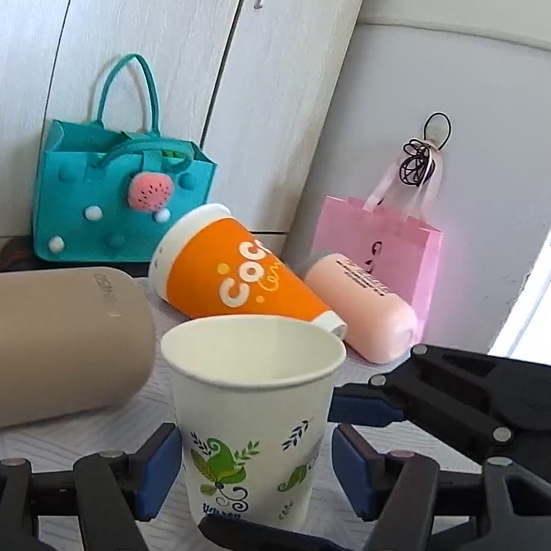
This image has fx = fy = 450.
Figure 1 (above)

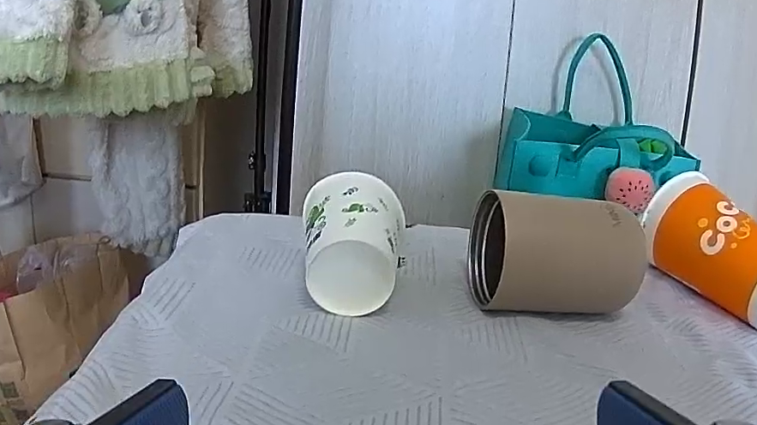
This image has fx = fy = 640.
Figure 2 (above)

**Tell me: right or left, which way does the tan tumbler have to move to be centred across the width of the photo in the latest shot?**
left

